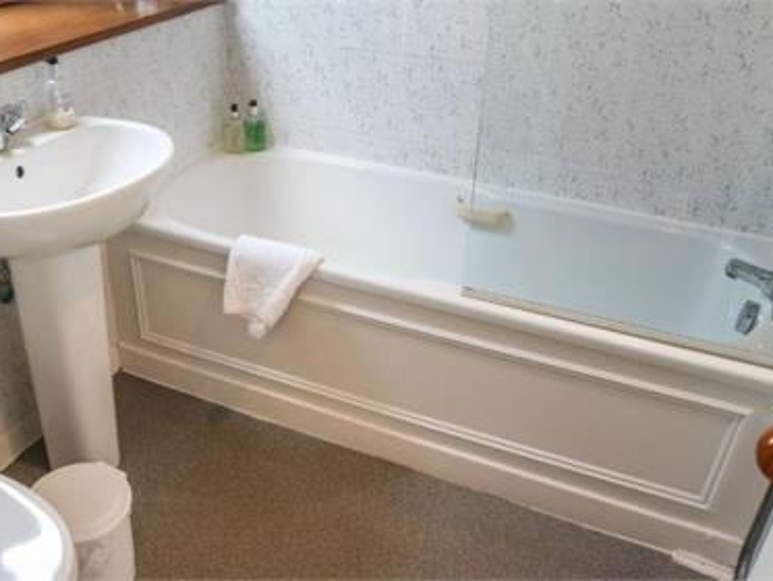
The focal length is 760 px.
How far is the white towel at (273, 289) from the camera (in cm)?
187.8
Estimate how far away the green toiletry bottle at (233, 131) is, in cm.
253.7
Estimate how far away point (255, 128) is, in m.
2.520
